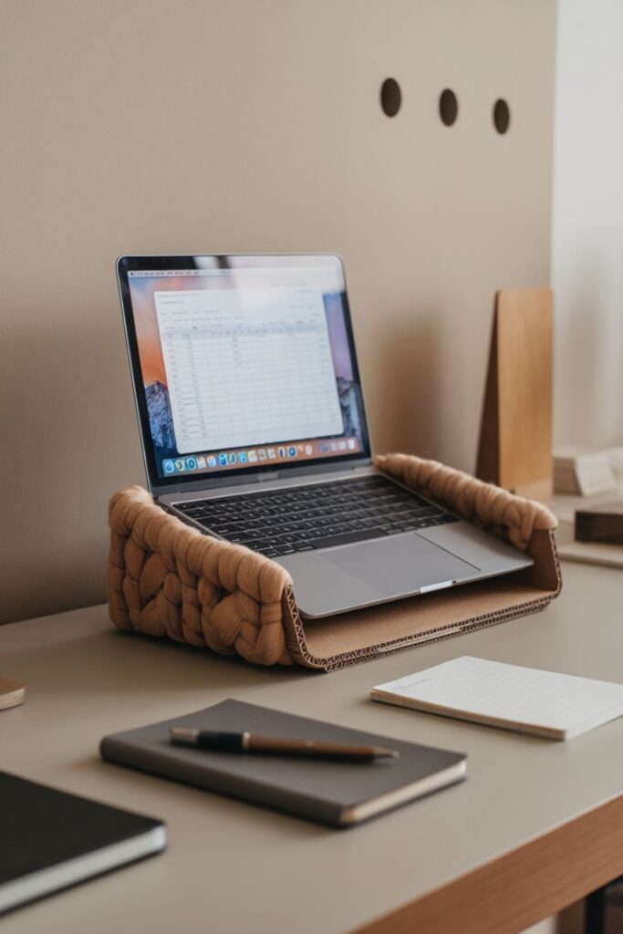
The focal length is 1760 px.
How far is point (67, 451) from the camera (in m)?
1.451
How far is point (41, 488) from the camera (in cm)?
143.4
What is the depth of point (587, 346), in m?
2.178
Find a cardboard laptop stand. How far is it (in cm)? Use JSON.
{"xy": [264, 592], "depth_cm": 121.5}
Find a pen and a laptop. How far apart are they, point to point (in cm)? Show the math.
Pen: at (277, 745), depth ≈ 104.1 cm
Laptop: at (282, 430), depth ≈ 147.3 cm
Offset across the image ≈ 19.5 cm
Depth offset = 147.3 - 104.1 = 43.2 cm
Distance = √(offset across the image² + depth offset²) = √(19.5² + 43.2²) = 47.4 cm
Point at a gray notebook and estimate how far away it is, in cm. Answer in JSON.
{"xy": [282, 773], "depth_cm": 102.2}
